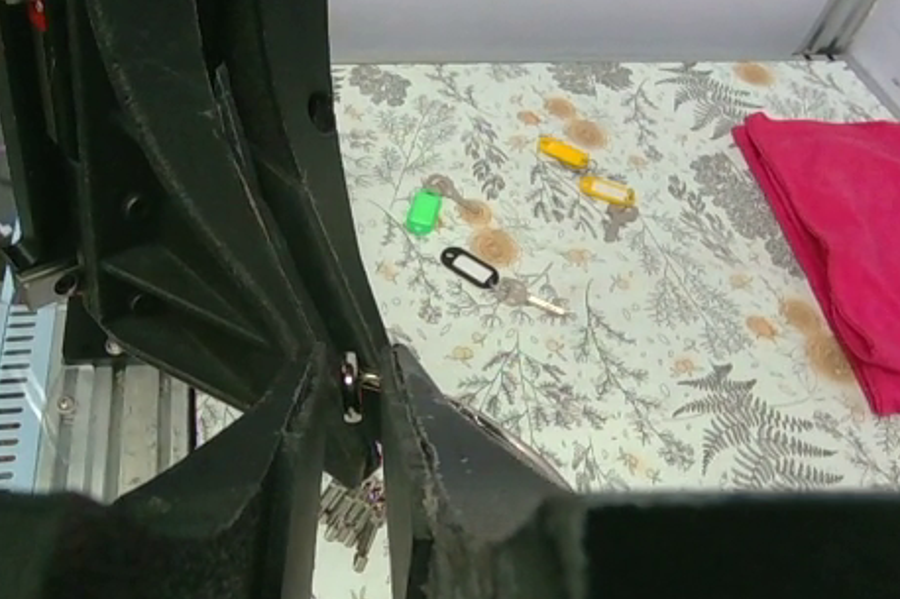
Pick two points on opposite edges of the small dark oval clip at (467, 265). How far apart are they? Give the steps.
True size ≈ 4.7 cm
Edges: (444, 252), (496, 283)
Apparent size = √((496 - 444)² + (283 - 252)²) = 61 px
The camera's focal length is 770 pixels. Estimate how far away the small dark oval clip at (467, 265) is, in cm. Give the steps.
Distance = focal length × true size / apparent size = 770 × 4.7 / 61 = 59.3 cm
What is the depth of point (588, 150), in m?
0.696
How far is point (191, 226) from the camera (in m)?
0.160
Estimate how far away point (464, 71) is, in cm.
75.7
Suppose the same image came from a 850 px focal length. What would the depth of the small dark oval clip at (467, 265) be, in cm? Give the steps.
Distance = focal length × true size / apparent size = 850 × 4.7 / 61 = 65.5 cm
